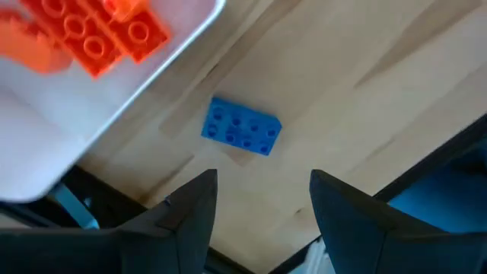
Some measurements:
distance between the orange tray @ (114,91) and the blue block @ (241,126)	0.109 m
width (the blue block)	0.035 m
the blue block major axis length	0.064 m
